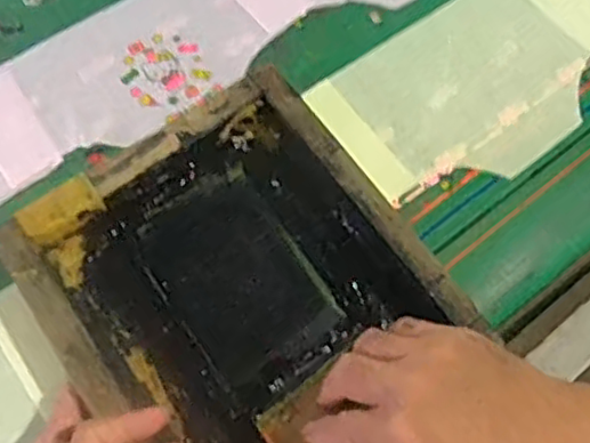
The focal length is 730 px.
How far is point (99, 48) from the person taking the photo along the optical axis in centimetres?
65.0

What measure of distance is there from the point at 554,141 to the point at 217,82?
0.995ft

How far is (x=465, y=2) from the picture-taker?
0.679 metres

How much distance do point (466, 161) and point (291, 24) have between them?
0.206 meters

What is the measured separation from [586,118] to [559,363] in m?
0.223

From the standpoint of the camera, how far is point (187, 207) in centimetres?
59.1

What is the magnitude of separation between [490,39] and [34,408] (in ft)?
1.604

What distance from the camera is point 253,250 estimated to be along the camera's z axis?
1.927 ft

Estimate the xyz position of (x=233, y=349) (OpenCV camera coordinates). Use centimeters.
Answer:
(-4.4, 9.2, 56.0)

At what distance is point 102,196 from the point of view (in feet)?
1.831

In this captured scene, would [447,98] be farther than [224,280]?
Yes

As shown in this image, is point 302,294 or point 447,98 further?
point 447,98

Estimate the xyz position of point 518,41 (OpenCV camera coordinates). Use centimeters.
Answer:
(21.1, -16.9, 66.6)

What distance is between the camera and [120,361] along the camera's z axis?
55.7 centimetres

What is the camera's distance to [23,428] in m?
0.542

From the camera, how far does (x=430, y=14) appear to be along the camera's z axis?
678 mm

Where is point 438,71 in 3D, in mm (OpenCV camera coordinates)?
(131, -137, 648)

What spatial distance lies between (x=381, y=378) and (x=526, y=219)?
249mm

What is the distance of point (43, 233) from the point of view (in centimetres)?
54.7

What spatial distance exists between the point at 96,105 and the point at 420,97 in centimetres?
28.0
